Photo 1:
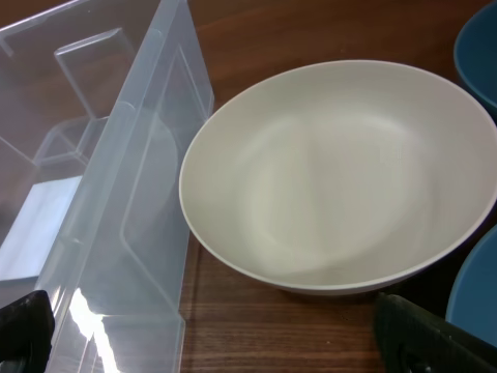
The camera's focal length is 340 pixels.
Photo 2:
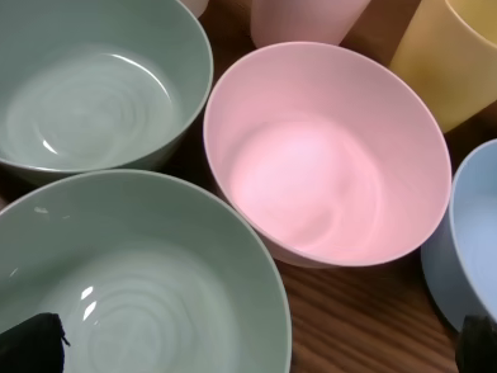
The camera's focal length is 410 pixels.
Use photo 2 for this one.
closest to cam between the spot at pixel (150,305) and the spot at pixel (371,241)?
the spot at pixel (150,305)
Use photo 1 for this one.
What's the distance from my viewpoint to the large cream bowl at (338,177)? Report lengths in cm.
about 26.7cm
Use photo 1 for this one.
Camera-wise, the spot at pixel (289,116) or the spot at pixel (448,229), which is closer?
the spot at pixel (448,229)
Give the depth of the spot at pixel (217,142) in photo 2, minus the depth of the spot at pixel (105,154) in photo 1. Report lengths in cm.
4.0cm
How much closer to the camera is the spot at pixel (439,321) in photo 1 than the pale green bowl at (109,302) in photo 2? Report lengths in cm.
10.8cm
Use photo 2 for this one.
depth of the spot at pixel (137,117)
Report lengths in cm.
about 23.1cm
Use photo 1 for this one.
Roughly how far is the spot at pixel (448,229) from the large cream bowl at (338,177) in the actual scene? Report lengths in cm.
about 8.7cm
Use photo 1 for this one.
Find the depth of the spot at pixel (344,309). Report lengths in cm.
about 20.3cm
